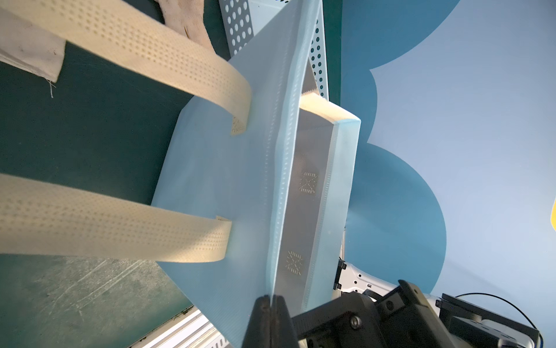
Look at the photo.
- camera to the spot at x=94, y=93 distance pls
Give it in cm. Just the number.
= 24.6
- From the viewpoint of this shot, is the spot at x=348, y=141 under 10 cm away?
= No
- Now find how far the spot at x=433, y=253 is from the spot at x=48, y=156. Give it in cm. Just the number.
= 90.7
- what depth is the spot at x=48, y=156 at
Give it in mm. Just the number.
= 221
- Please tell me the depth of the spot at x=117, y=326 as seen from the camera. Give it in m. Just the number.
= 0.276
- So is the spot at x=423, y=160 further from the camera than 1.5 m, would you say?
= No
